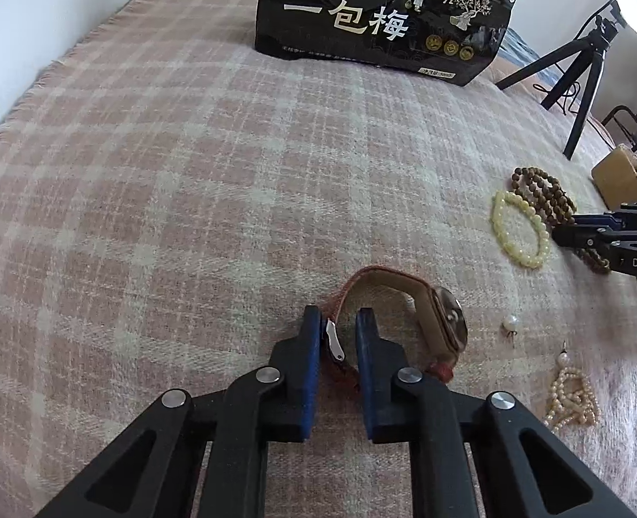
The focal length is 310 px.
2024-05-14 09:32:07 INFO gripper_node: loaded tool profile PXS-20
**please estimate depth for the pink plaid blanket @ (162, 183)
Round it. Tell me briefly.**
About 14 cm from the camera.

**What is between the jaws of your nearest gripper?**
The strap of a brown wristwatch is between the jaws.

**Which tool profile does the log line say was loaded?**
PXS-20

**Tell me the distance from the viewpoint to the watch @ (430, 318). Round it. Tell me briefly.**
About 12 cm.

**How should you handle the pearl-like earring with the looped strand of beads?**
Gently, without pulling the strand

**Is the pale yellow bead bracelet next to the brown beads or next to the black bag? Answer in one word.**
Beads

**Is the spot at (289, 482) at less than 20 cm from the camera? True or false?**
True

